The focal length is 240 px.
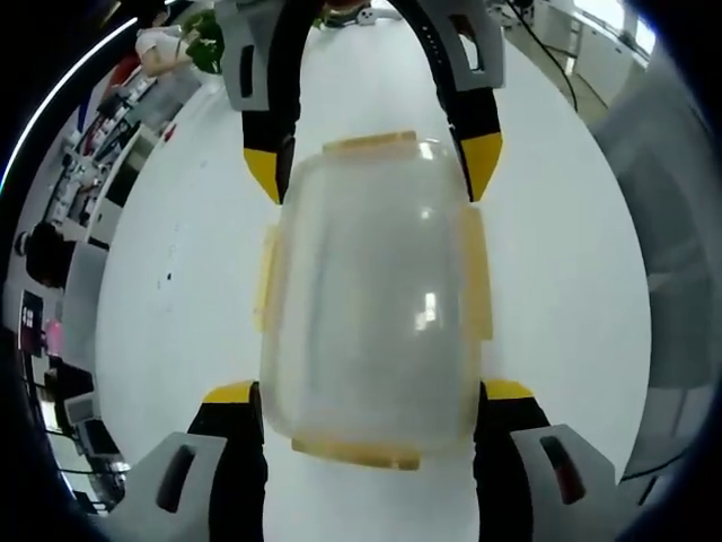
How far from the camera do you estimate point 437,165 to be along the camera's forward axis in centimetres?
17.0

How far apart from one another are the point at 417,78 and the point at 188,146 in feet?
1.673

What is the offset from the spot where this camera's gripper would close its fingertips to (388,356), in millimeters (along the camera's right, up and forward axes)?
(15, 2, 8)

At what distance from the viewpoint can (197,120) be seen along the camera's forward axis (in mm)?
439

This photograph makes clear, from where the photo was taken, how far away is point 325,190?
0.182 metres

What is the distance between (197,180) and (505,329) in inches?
18.26

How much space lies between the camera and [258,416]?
0.082 metres

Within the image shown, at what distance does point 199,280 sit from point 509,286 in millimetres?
319

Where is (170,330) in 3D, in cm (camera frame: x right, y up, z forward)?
(-26.1, -7.8, 23.2)

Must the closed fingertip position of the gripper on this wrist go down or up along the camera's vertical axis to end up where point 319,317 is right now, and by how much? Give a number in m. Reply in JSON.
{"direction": "up", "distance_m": 0.021}

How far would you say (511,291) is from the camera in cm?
15.6

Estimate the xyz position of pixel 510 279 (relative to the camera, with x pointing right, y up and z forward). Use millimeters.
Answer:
(108, -6, 158)

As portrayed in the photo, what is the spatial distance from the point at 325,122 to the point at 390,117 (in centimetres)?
8.5

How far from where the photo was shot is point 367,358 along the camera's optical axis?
13.4 cm

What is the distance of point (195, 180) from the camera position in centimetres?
31.3

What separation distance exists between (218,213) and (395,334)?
10.54 inches

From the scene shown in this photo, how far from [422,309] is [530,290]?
0.306 feet

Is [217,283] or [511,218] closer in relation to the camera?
[511,218]

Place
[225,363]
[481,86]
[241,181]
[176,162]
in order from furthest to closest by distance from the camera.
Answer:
[176,162] > [241,181] > [225,363] > [481,86]

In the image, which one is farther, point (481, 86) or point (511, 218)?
point (511, 218)

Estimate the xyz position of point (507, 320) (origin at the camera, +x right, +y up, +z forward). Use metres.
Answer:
(0.102, -0.035, 0.151)

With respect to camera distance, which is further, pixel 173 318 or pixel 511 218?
pixel 173 318

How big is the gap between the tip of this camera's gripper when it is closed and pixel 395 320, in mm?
33

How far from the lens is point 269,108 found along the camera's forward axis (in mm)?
88

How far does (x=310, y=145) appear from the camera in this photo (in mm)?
251

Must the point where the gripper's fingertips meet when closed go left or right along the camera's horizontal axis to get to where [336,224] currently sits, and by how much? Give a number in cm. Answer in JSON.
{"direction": "left", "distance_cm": 2.0}

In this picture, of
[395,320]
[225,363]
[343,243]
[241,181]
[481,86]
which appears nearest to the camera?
[481,86]
